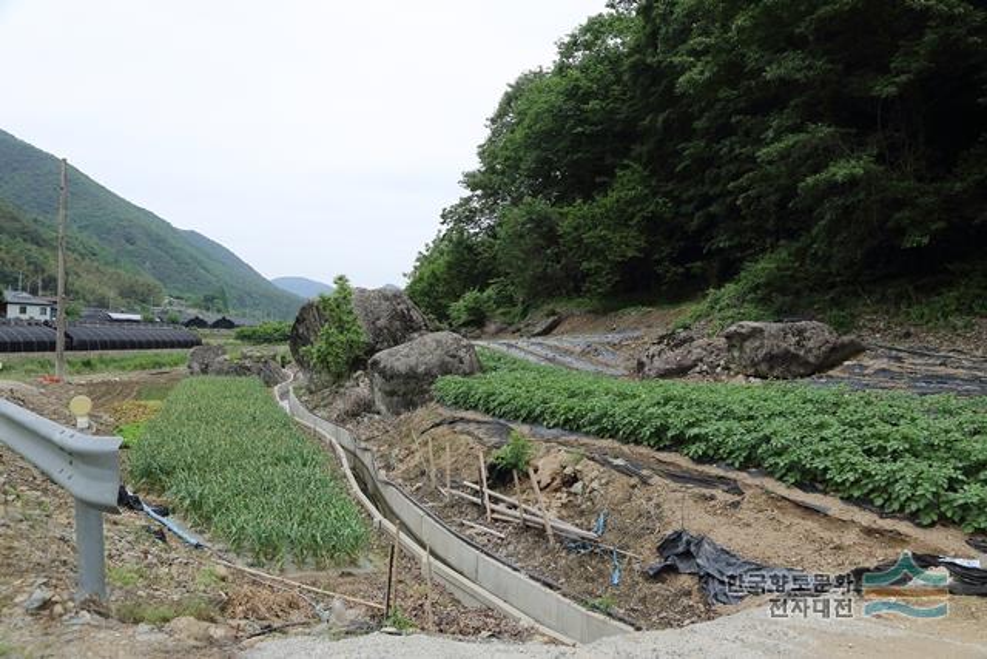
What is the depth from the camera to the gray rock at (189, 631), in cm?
333.0
